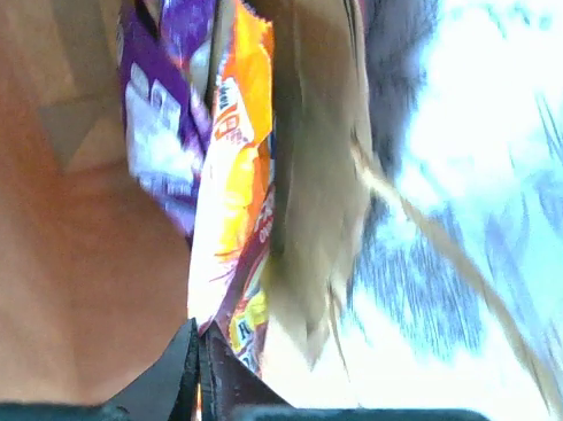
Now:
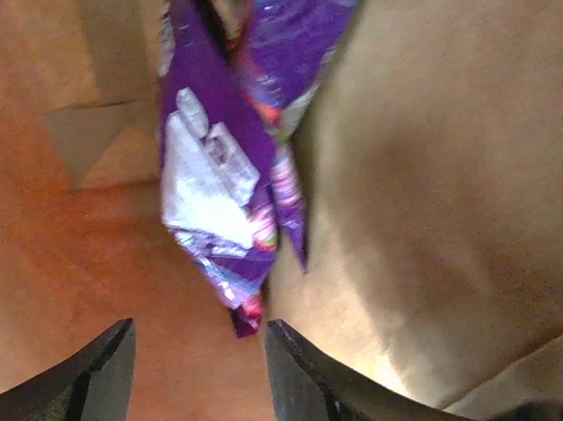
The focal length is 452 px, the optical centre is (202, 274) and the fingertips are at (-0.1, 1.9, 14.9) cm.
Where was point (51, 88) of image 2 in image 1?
[41, 89]
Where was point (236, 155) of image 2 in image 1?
[166, 98]
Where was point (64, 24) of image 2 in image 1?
[49, 39]
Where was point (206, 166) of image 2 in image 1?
[151, 115]
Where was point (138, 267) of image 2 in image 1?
[118, 223]
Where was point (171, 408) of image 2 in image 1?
[150, 313]
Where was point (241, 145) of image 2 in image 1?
[168, 90]
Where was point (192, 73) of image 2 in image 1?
[136, 51]
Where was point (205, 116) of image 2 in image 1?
[146, 79]
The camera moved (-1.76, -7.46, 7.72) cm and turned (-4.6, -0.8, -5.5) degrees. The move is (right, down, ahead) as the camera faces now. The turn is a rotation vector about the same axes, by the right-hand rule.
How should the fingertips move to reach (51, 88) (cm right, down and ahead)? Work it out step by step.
Same point in image 1: (41, 89)
Lens distortion: small
Without the rotation = (41, 89) rotated by (4.6, 0.8, 5.5) degrees = (63, 31)
Shift in y = 31 - 88 = -57 px
Pixels from centre = 31 - 274 = -243 px
Depth = (focal length · move down - pixels from centre · move ahead) / shift = (452 · (-7.46) - (-243) · 7.72) / (-57) = (-3371.92 - (-1875.96)) / (-57) = -1495.96 / (-57) = 26.2 cm
Right of the camera ≈ -8.9 cm
Down from the camera ≈ -10.9 cm
From the fingertips = (right, down, depth) - fingertips = (-8.9, -10.9, 26.2) - (-0.1, 1.9, 14.9) = (-8.8, -12.8, 11.3) cm
Between the fingers? no
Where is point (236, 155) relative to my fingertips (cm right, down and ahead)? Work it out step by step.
Same point in image 1: (166, 98)
Lens distortion: small
Without the rotation = (166, 98) rotated by (4.6, 0.8, 5.5) degrees = (191, 52)
Shift in y = 52 - 155 = -103 px
Pixels from centre = 52 - 274 = -222 px
Depth = (focal length · move down - pixels from centre · move ahead) / shift = (452 · (-7.46) - (-222) · 7.72) / (-103) = (-3371.92 - (-1713.84)) / (-103) = -1658.08 / (-103) = 16.1 cm
Right of the camera = (x - centre x) · depth / focal length = (236 - 202) · 16.1 / 452 = 1.2 cm
Down from the camera = (y - centre y) · depth / focal length = (155 - 274) · 16.1 / 452 = -4.2 cm
From the fingertips = (right, down, depth) - fingertips = (1.2, -4.2, 16.1) - (-0.1, 1.9, 14.9) = (1.3, -6.1, 1.2) cm
Between the fingers? no
